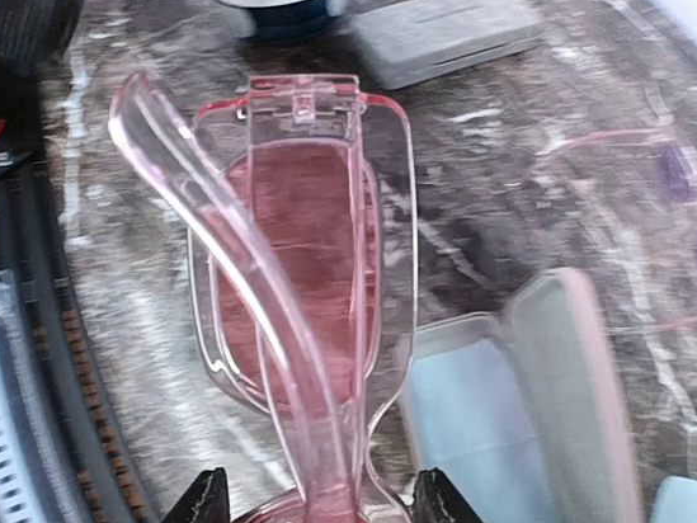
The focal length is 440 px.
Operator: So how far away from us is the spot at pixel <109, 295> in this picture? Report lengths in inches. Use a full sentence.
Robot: The distance from the camera to the spot at pixel <109, 295> is 10.3 in.
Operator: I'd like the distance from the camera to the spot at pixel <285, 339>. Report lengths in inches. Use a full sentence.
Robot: From the lens, the spot at pixel <285, 339> is about 2.7 in away.
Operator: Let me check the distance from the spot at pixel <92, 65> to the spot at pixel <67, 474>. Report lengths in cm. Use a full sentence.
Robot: The straight-line distance between the spot at pixel <92, 65> and the spot at pixel <67, 474> is 36.2 cm.
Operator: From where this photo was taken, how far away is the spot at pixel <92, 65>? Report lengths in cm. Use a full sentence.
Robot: Relative to the camera, the spot at pixel <92, 65> sits at a depth of 34.4 cm.
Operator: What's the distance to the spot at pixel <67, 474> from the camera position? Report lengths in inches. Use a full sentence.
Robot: The camera sees the spot at pixel <67, 474> at a depth of 8.5 in.
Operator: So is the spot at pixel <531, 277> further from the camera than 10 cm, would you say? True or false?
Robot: true
